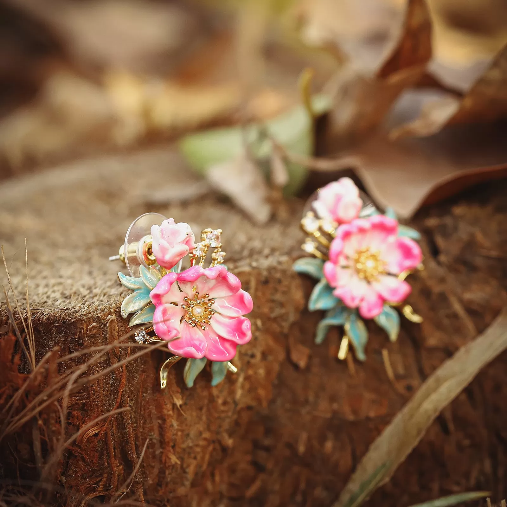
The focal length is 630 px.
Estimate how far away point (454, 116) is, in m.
0.110
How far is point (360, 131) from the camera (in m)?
0.121
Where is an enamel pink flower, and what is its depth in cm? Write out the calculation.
Pixel: (202, 312)
Edge pixels: (152, 290), (251, 336)
Size in pixels = sqrt((251 - 152)^2 + (336 - 290)^2) = 109 px
Actual size: about 1.5 cm
Distance from the camera = focal length * actual size / size in pixels = 630 * 1.5 / 109 = 8.7 cm
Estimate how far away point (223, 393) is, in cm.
9.4
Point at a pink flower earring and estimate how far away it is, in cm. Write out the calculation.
Pixel: (357, 266)
Edge pixels: (340, 179), (364, 358)
Size in pixels = sqrt((364 - 340)^2 + (358 - 179)^2) = 181 px
Actual size: about 2.8 cm
Distance from the camera = focal length * actual size / size in pixels = 630 * 2.8 / 181 = 9.7 cm
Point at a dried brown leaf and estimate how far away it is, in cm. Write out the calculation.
Pixel: (243, 186)
Edge pixels: (221, 163), (270, 216)
Size in pixels = sqrt((270 - 221)^2 + (216 - 163)^2) = 72 px
Actual size: about 1.3 cm
Distance from the camera = focal length * actual size / size in pixels = 630 * 1.3 / 72 = 11.4 cm
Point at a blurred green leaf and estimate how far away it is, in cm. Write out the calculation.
Pixel: (259, 142)
Edge pixels: (183, 155), (314, 133)
Size in pixels = sqrt((314 - 183)^2 + (155 - 133)^2) = 133 px
Actual size: about 2.6 cm
Distance from the camera = focal length * actual size / size in pixels = 630 * 2.6 / 133 = 12.3 cm
